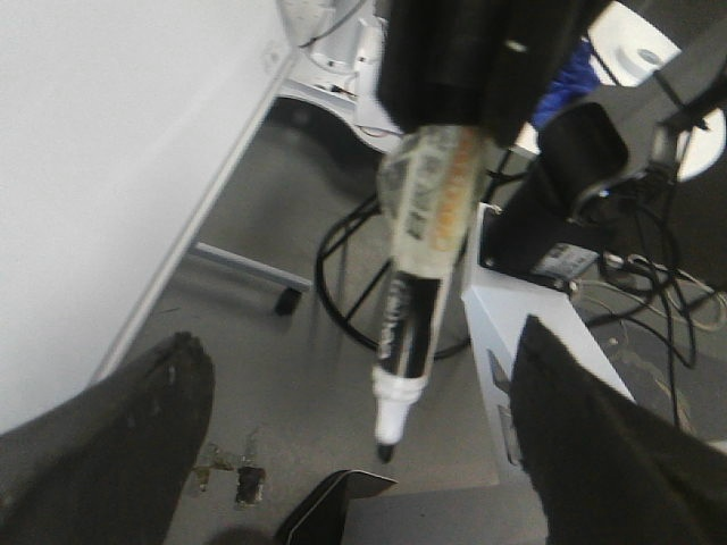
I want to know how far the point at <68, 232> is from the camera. 0.41 metres
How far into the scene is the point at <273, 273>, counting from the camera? 1.22 metres
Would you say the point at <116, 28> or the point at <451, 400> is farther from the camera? the point at <451, 400>
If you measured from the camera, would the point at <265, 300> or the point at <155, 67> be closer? the point at <155, 67>
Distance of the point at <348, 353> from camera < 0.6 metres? no
